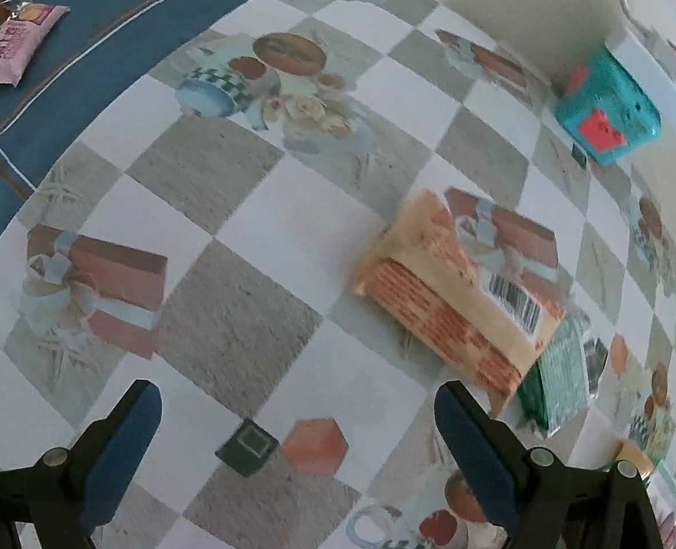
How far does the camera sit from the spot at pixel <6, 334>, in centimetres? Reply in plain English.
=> About 12.3 centimeters from the camera.
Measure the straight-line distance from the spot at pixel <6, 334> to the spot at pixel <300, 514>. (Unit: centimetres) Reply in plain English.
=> That's roughly 18.4 centimeters.
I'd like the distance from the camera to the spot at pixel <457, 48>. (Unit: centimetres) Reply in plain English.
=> It's 24.6 centimeters away.
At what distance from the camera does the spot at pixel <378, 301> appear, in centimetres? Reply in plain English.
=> Roughly 16.2 centimeters from the viewpoint.
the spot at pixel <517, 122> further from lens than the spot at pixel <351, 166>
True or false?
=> true
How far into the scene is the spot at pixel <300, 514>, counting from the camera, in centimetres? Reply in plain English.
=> Close to 14.0 centimeters.
